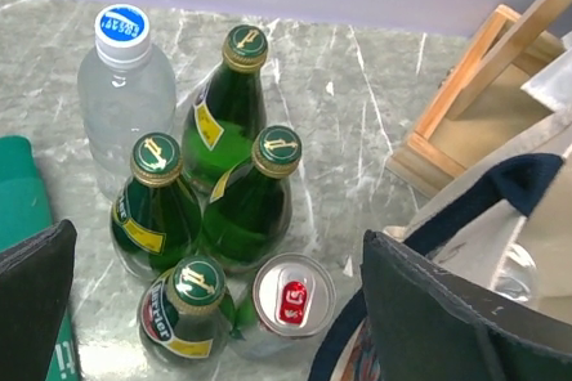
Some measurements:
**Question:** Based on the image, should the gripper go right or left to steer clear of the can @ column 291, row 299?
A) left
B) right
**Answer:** A)

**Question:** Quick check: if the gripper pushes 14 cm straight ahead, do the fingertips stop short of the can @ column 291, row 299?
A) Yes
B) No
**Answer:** B)

